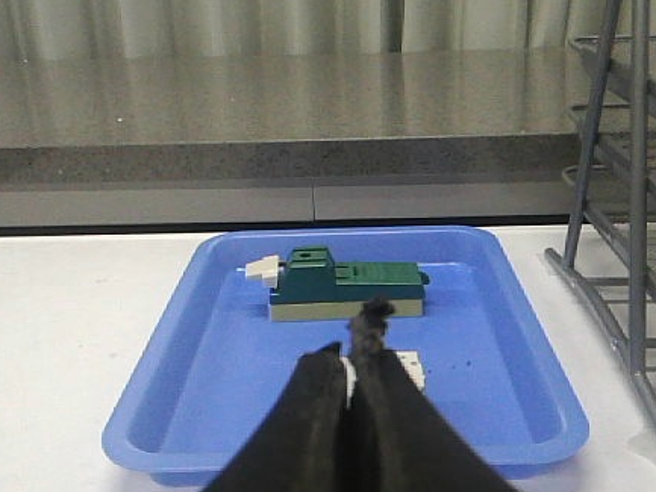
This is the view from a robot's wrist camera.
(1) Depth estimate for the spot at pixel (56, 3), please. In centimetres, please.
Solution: Close to 125.6 cm.
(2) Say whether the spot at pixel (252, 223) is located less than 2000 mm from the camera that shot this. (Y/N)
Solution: Y.
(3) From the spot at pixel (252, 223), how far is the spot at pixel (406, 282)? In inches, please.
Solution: Best guess: 9.9 in.
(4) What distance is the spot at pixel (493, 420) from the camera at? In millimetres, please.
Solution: 446 mm or so.
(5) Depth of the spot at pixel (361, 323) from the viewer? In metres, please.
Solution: Depth: 0.141 m.
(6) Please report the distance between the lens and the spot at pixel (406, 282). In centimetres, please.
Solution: 56.3 cm from the camera.
